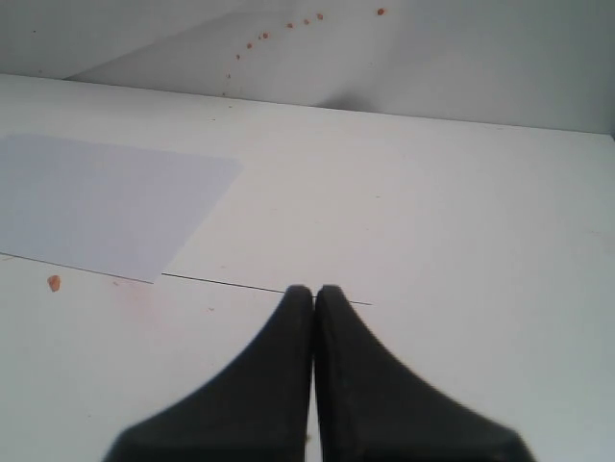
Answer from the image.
Relative to the camera, the spot at pixel 582,252 is deeper than the spot at pixel 470,418 by 367 mm.
Comparing the spot at pixel 221,175 with the spot at pixel 461,95, the object at greater depth is the spot at pixel 461,95.
The Euclidean distance from the spot at pixel 198,57 to the spot at pixel 221,175 measures 252 mm.
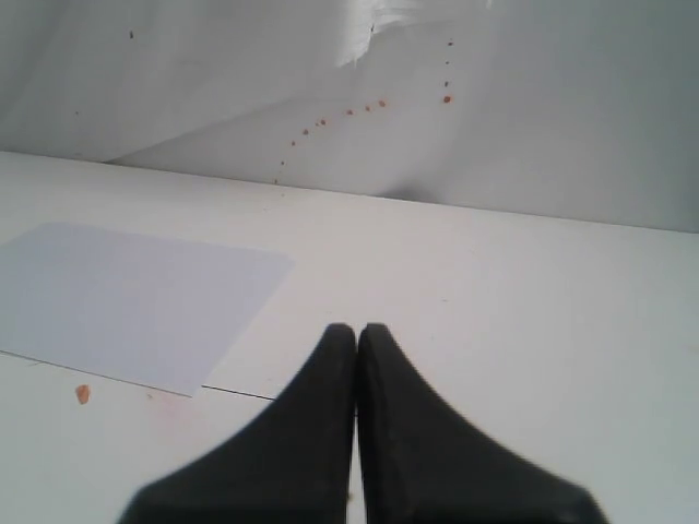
Relative to the camera, the spot at pixel 461,193 is deeper than the spot at pixel 192,397 by 313 mm.
Comparing the spot at pixel 211,186 with the spot at pixel 521,91, the object at greater depth is the spot at pixel 211,186.
The Euclidean distance from the spot at pixel 211,186 to the spot at pixel 108,112 measures 177 mm.
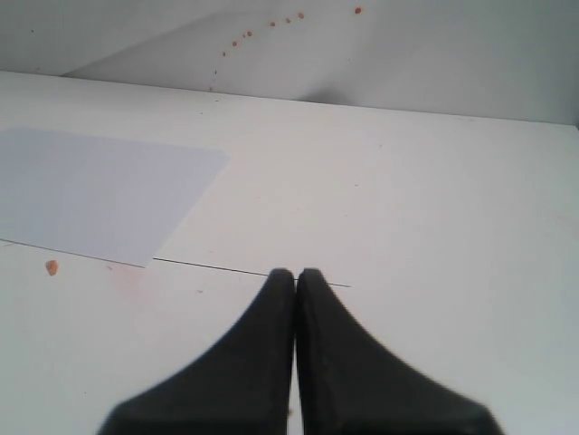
Relative to the camera, the spot at pixel 547,303 is deeper than the spot at pixel 125,384 by 68 mm.
Comparing the spot at pixel 460,367 with the spot at pixel 194,157, the object at greater depth is the spot at pixel 194,157.
The Euclidean distance from the spot at pixel 194,157 to the spot at pixel 162,256 measures 180 mm.
